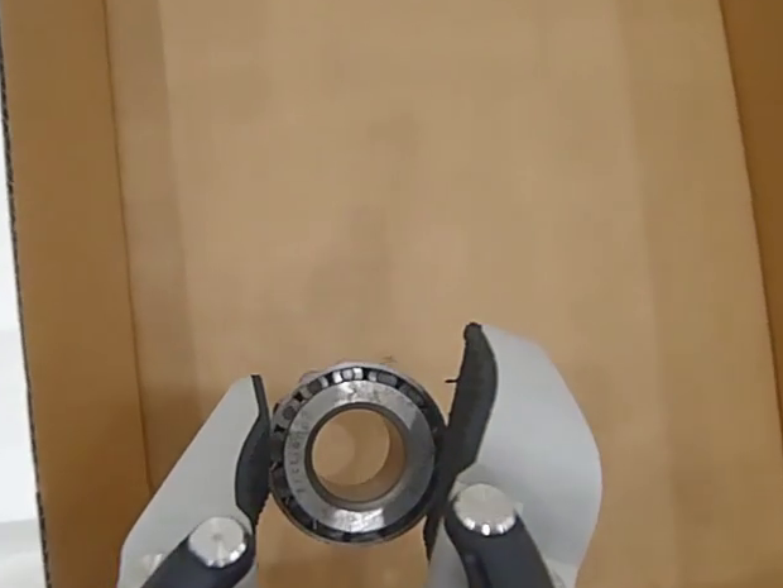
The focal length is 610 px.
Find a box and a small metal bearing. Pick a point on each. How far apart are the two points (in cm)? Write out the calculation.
Box: pixel (745, 71), depth ≈ 18.0 cm
Small metal bearing: pixel (380, 507), depth ≈ 11.8 cm
Difference in the image plane ≈ 17.0 cm
Depth difference = 18.0 - 11.8 = 6.2 cm
Total distance = √(difference in the image plane² + depth difference²) = √(17.0² + 6.2²) = 18.1 cm
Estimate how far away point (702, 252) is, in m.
0.18
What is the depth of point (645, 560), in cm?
18.2
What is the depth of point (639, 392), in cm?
18.3
